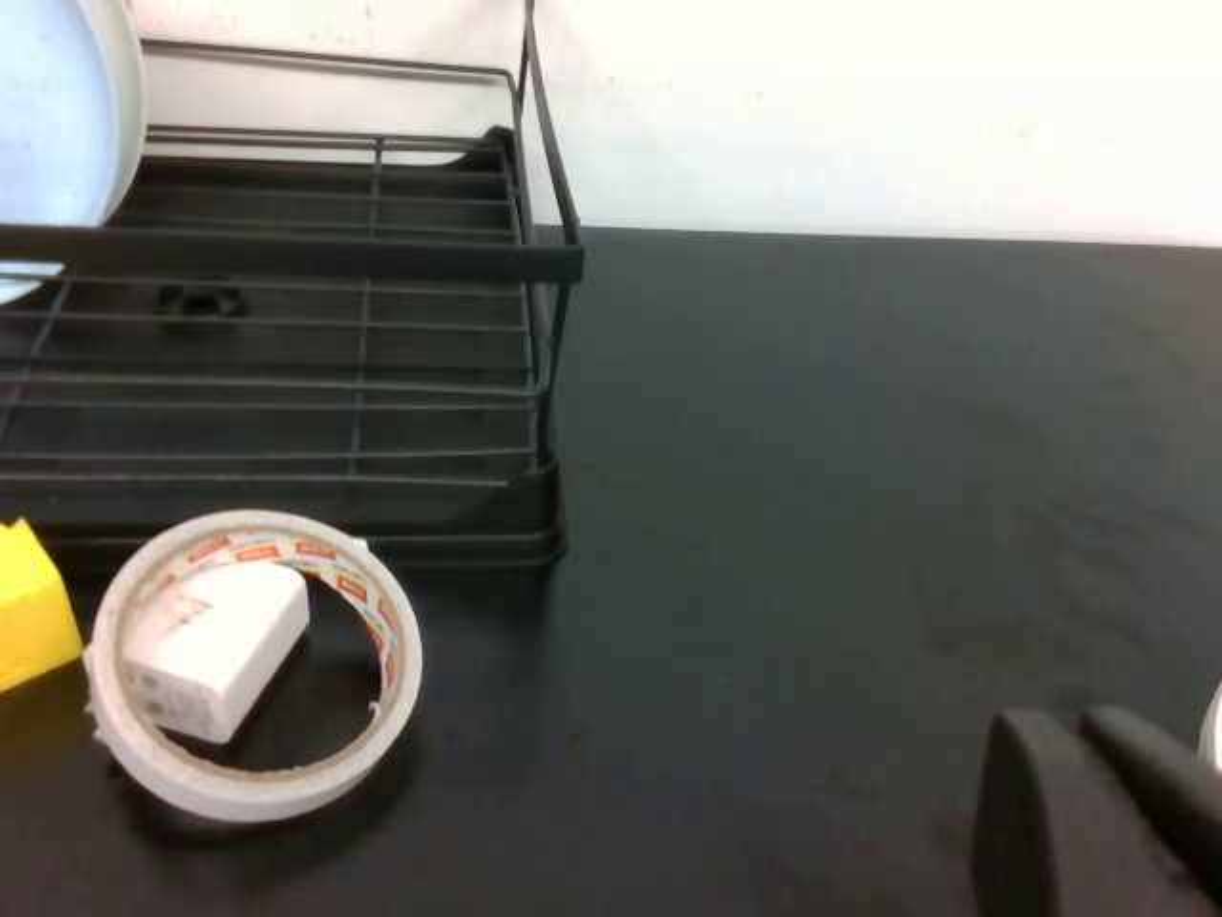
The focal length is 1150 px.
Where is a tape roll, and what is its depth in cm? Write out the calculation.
Pixel: (214, 791)
Endpoints: (98, 615), (407, 718)
Span in the image = √((407 - 98)² + (718 - 615)²) = 326 px
Actual span ≈ 9.4 cm
Depth = focal length · actual span / span in the image = 1150 · 9.4 / 326 = 33.2 cm
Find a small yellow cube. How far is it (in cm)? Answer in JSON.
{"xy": [41, 639], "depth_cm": 36.8}
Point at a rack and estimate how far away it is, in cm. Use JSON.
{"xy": [325, 335], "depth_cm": 52.4}
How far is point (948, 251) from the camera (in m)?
0.678
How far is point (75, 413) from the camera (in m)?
0.457
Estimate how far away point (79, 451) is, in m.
0.439
